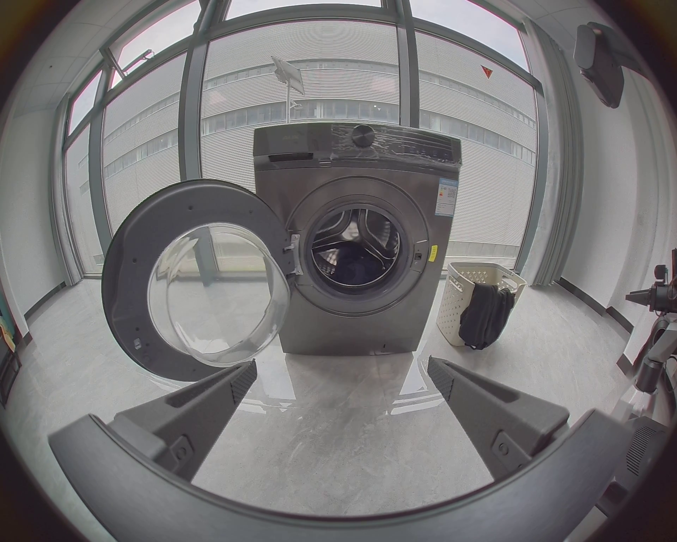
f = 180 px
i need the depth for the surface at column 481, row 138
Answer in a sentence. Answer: From where the picture was taken, the surface at column 481, row 138 is about 98.2 centimetres away.
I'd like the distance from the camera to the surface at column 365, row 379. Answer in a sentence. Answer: From where the picture was taken, the surface at column 365, row 379 is about 64.5 centimetres away.
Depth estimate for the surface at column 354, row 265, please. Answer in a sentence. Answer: Measured from the camera, the surface at column 354, row 265 is 70.1 centimetres away.
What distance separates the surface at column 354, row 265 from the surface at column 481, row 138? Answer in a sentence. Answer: The surface at column 481, row 138 lies at a distance from the surface at column 354, row 265 of about 147.2 centimetres.
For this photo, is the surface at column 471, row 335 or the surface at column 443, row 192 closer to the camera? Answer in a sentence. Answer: Between the surface at column 471, row 335 and the surface at column 443, row 192, the one closer to the camera is the surface at column 443, row 192.
